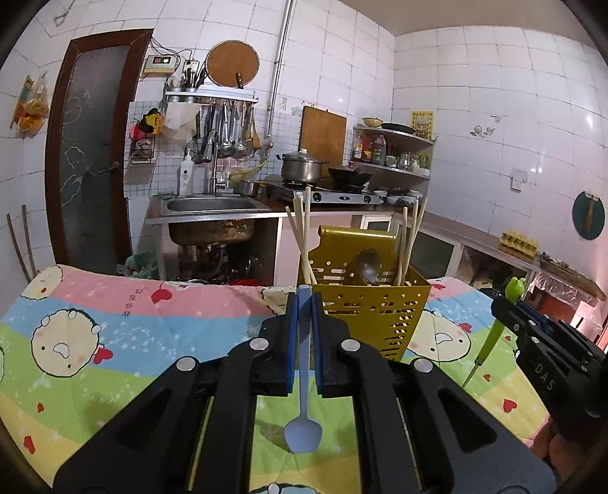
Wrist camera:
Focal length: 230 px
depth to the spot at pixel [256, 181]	1.52 m
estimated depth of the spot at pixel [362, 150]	1.91 m
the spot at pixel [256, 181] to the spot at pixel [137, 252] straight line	0.94 m
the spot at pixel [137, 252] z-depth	1.26 m
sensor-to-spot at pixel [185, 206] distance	1.02 m
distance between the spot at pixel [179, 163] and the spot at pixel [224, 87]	0.56 m
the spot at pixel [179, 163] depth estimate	1.25 m
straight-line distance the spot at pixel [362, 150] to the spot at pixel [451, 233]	1.08 m
